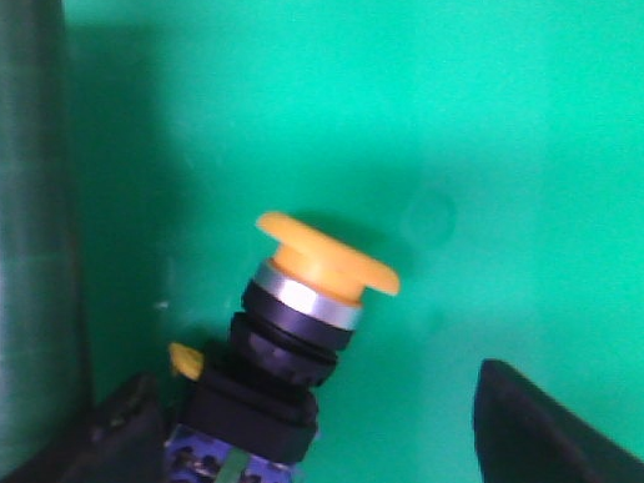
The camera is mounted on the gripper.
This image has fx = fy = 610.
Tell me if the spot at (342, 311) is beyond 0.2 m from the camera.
No
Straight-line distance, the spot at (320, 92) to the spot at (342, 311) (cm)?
6.4 cm
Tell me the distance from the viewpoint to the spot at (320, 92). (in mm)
168 mm
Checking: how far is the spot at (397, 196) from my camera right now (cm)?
17.3 cm
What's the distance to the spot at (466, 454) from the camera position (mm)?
179 mm
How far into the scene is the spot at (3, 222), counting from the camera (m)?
0.093 m
